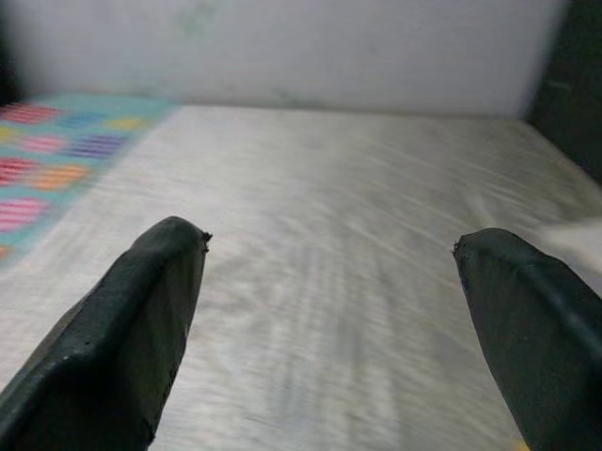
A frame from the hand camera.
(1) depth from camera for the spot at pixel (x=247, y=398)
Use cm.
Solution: 48.2 cm
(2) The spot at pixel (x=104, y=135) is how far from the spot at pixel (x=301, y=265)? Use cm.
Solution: 77.6 cm
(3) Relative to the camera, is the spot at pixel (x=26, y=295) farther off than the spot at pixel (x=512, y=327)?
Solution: yep
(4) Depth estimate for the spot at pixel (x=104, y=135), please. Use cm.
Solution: 110.2 cm
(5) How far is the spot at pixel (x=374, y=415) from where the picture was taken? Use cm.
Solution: 47.1 cm
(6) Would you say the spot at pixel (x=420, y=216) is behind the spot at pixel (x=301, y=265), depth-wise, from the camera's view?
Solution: yep
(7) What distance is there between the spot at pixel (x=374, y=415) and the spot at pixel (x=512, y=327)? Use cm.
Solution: 45.0 cm
